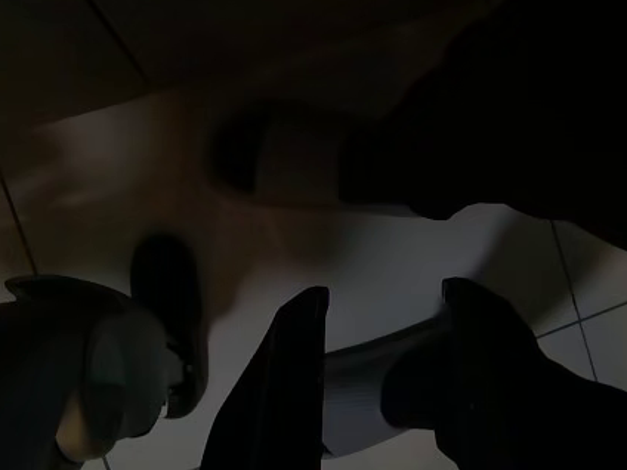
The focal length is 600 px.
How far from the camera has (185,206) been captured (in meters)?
0.60

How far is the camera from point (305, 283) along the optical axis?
62.1cm

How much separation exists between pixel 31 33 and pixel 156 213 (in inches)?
10.23

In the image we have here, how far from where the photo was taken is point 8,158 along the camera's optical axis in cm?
57.6

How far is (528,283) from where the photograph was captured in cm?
66.6

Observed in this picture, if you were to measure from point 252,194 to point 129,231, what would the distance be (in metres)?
0.12

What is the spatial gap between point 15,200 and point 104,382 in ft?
1.13

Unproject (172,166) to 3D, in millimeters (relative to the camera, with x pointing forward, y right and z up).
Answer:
(593, -139, 68)

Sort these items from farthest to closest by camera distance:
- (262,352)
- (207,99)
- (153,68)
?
1. (207,99)
2. (153,68)
3. (262,352)

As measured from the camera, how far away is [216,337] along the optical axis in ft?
2.02

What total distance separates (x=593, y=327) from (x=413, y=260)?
236mm

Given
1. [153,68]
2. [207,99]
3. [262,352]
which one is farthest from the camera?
[207,99]

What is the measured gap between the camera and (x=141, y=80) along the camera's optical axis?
1.705ft

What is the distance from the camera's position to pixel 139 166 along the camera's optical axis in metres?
0.59

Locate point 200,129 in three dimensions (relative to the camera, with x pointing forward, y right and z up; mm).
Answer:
(592, -111, 105)

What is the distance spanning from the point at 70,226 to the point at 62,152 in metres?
0.07

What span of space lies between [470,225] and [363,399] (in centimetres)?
21.8

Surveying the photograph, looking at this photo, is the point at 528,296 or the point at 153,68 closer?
the point at 153,68

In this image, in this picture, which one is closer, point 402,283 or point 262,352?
point 262,352

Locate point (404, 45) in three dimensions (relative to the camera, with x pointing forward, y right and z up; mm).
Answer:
(610, 95, 198)

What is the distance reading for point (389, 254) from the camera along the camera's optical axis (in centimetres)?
63.2

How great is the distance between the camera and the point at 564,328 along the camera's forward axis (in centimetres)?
67.8
